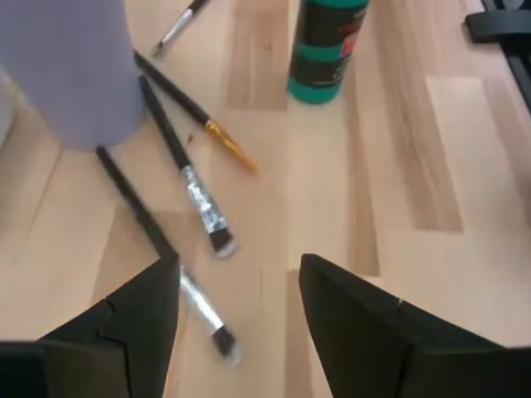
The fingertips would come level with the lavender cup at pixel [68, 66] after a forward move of 7.2 centimetres.
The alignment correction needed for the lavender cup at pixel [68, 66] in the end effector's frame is 7.5 centimetres left and 5.8 centimetres up.
